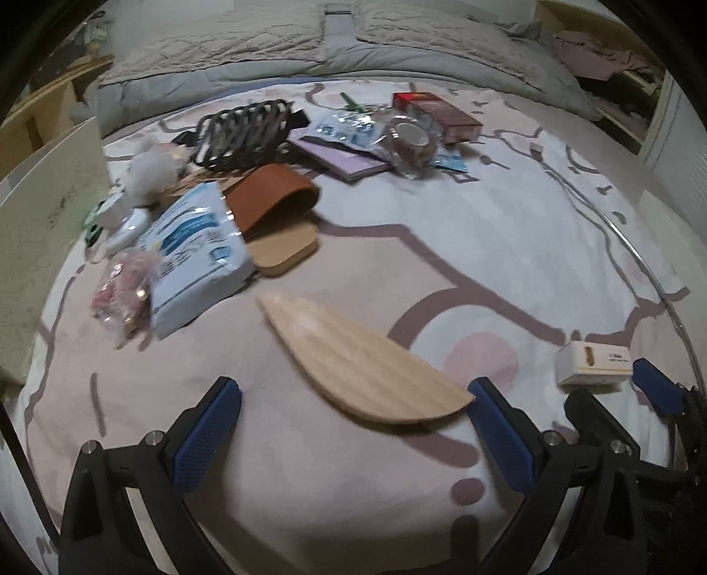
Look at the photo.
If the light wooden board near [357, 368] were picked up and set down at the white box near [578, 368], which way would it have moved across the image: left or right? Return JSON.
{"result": "right"}
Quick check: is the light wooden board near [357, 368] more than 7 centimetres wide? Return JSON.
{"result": false}
